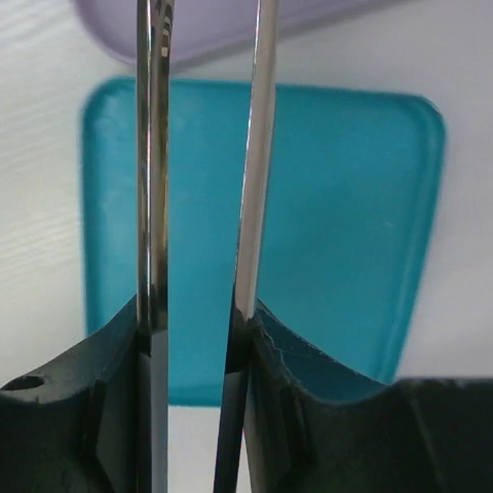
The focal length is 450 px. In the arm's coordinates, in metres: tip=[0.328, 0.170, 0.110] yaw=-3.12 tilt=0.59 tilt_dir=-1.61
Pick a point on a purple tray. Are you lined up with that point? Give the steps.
Purple tray: at (215, 23)
Where the gripper would land: (188, 226)
Gap right in the picture ≈ 0.013 m
Gap up in the picture ≈ 0.101 m
Picture right, in the arm's axes = (cos(yaw), sin(yaw)) = (cos(-3.12), sin(-3.12)) = (-1.000, -0.022)
Picture up, in the arm's axes = (-sin(yaw), cos(yaw)) = (0.022, -1.000)
Move = gap right × picture right + gap up × picture up = 0.013 × (-1.000, -0.022) + 0.101 × (0.022, -1.000) = (-0.011, -0.101) m
New position = tip + move = (0.328, 0.170) + (-0.011, -0.101) = (0.317, 0.069) m
Distance to move = √((-0.011)² + (-0.101)²) = 0.102 m
Lined up (within 0.02 m)? 0.102 ≥ 0.02, so no
